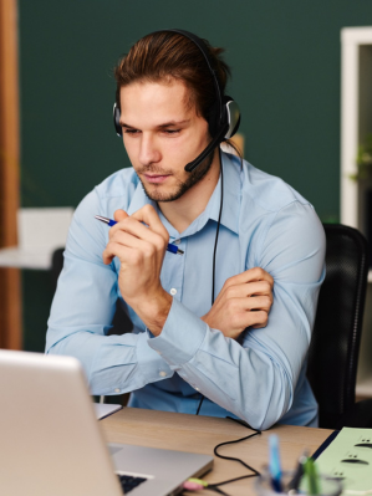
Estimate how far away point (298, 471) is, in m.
0.820
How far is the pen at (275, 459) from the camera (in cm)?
79.5
